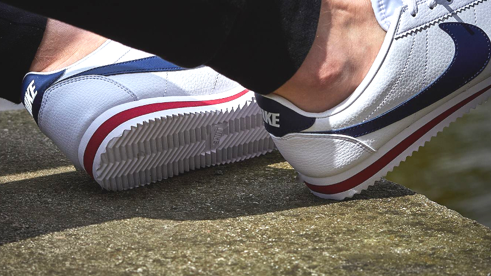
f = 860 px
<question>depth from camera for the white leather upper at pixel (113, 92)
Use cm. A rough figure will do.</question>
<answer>67 centimeters</answer>
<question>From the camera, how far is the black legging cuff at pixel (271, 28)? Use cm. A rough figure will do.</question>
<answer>58 centimeters</answer>
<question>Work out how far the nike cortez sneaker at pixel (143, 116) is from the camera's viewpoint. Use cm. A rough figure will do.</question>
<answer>66 centimeters</answer>
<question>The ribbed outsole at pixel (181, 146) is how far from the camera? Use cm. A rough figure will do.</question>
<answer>70 centimeters</answer>
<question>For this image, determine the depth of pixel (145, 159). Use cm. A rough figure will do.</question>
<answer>68 centimeters</answer>
